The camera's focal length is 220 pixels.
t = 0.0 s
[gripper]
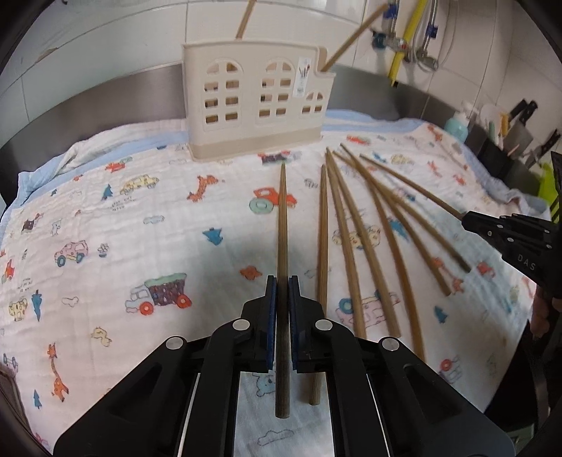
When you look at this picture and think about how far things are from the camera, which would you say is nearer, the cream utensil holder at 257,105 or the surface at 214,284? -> the surface at 214,284
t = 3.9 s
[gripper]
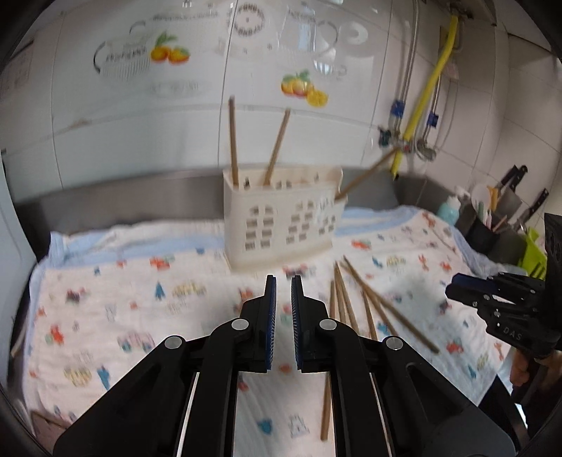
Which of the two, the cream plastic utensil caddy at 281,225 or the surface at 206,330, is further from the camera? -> the cream plastic utensil caddy at 281,225
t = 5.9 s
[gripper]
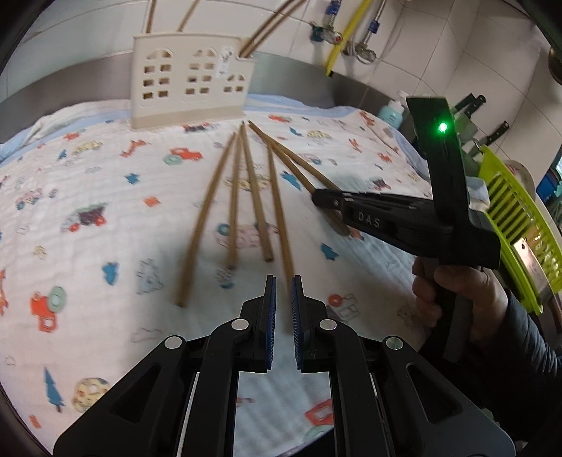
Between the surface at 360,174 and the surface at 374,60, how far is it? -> 37.8 centimeters
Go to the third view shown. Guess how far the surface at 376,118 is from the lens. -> 49.0 centimeters
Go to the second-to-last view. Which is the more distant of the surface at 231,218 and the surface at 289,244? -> the surface at 289,244
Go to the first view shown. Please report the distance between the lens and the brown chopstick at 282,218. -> 19.0 centimeters
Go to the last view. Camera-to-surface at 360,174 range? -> 31.9 centimeters
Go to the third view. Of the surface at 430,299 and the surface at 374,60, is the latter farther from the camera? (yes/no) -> yes
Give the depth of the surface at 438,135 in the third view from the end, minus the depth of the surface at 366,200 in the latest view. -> 24.4 centimeters
